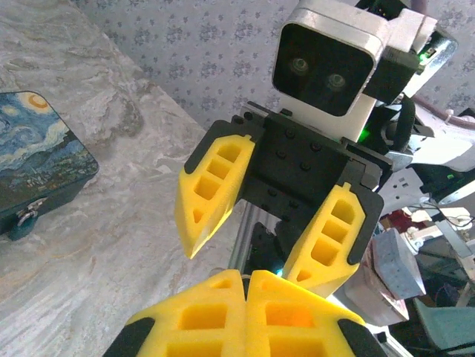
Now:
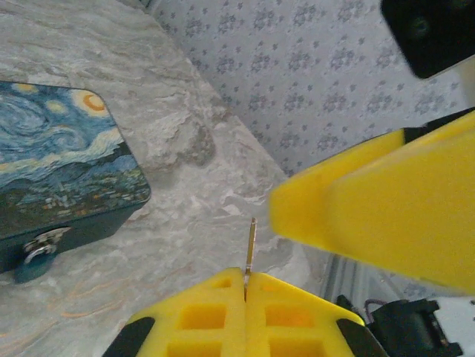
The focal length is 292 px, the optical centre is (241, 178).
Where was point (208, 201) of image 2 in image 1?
[143, 165]
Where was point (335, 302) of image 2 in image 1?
[253, 227]
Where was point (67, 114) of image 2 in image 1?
[21, 115]
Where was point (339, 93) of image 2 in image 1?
[245, 60]
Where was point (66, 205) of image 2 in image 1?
[41, 183]
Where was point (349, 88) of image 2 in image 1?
[253, 56]
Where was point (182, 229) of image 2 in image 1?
[126, 189]
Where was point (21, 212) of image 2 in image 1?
[13, 191]
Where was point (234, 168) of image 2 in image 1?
[162, 134]
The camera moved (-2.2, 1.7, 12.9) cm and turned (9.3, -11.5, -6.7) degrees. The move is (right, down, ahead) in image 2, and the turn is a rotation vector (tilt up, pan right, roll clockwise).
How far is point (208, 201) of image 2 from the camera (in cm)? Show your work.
Same point in image 1: (143, 165)
Lens distortion: small
Without the rotation = (143, 165) rotated by (-9.3, 11.5, 6.7) degrees = (204, 205)
Disparity in x = 204 - 208 = -4 px, too small to triangulate
Depth by eye ≈ 42.5 cm
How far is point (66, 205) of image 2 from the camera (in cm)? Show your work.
Same point in image 1: (41, 183)
Lens distortion: small
Without the rotation = (41, 183) rotated by (-9.3, 11.5, 6.7) degrees = (114, 210)
Disparity in x = 114 - 66 = 48 px
Pixels from centre = 114 - 241 = -127 px
Depth = (focal length * move right - pixels from centre * move ahead) / disparity = (292 * (-2.2) - (-127) * 12.9) / 48 = (-642.4 - (-1638.3)) / 48 = 995.9 / 48 = 20.7 cm
